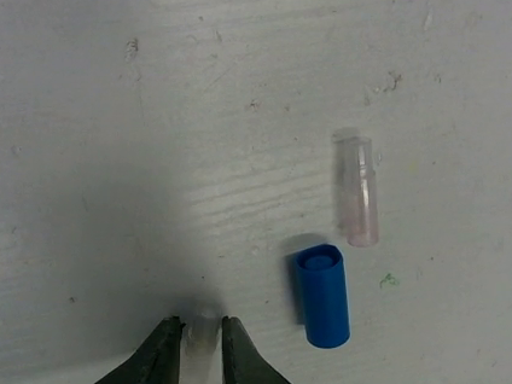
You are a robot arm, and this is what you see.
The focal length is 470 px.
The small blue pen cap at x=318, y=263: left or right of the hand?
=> That's right.
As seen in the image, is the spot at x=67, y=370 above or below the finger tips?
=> In the image, the spot at x=67, y=370 is below the finger tips.
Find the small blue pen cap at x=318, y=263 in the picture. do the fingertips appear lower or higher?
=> The fingertips are lower in the picture.
